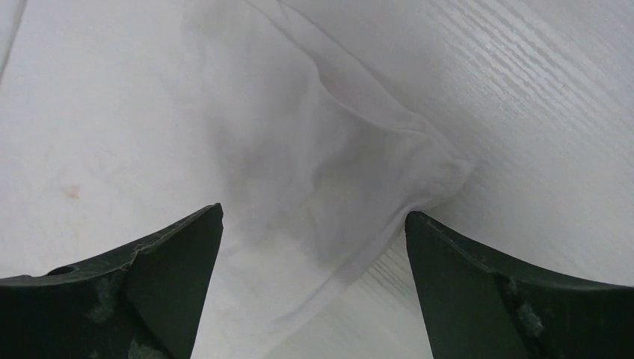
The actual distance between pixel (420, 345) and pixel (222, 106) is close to 16.2 cm.
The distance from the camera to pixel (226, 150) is 16.6 cm.
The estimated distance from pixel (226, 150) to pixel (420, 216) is 10.0 cm.
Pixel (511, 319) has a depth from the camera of 6.9 cm.
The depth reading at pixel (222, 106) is 15.8 cm.
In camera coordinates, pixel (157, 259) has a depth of 9.1 cm.
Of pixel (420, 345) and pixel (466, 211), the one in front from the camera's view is pixel (466, 211).
